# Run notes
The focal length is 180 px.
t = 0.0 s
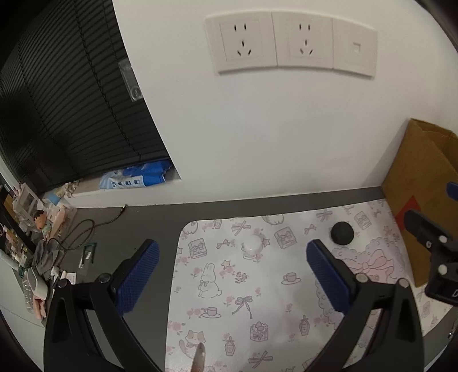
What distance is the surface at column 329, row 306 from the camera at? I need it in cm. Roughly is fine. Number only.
22
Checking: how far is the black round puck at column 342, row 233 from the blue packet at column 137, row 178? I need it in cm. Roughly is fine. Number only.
45
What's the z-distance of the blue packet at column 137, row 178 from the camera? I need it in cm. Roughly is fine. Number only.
35
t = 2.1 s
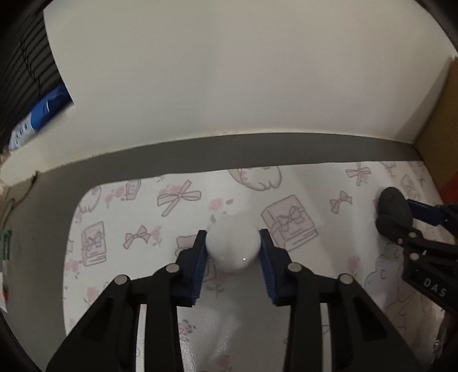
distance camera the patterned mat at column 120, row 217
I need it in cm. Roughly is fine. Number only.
14
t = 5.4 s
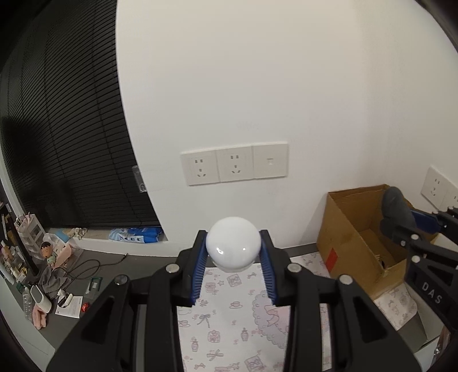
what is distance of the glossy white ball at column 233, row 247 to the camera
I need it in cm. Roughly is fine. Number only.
10
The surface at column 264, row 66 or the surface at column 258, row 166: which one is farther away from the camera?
surface at column 258, row 166
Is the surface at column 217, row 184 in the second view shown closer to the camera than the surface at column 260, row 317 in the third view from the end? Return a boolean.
True
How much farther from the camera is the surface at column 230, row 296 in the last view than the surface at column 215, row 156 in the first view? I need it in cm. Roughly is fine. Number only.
12
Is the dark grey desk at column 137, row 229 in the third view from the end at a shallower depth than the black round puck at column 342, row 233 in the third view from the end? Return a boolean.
False
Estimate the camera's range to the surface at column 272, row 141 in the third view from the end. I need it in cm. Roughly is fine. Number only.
29
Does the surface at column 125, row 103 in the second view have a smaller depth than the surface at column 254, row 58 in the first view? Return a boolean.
True
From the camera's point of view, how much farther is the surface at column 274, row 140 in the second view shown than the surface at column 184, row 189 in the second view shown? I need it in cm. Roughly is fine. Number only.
3
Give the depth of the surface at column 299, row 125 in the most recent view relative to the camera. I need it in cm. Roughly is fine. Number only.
36
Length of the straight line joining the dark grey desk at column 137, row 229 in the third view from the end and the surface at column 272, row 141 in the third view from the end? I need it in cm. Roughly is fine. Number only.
38
